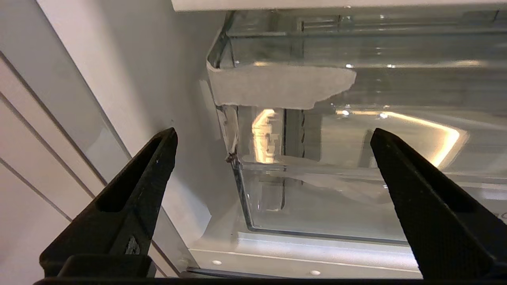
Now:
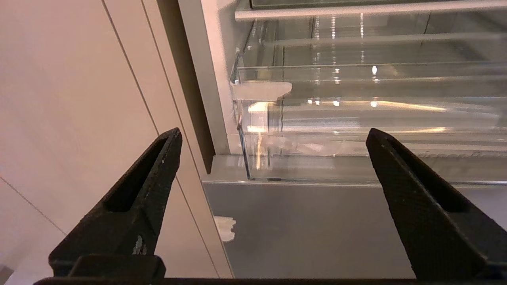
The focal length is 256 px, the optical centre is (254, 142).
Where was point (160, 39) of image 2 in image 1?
out of view
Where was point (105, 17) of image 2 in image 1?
out of view
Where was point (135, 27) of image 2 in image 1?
out of view
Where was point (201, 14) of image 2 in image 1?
out of view
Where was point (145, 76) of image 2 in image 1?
out of view
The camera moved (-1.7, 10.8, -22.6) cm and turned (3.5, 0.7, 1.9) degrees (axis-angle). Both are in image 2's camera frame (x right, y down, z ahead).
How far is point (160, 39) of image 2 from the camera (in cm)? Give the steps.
Match in image 1: out of view, so can't triangulate
Estimated depth ≈ 35.5 cm
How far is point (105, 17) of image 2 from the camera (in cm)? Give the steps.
Match in image 1: out of view, so can't triangulate
Estimated depth ≈ 33.2 cm
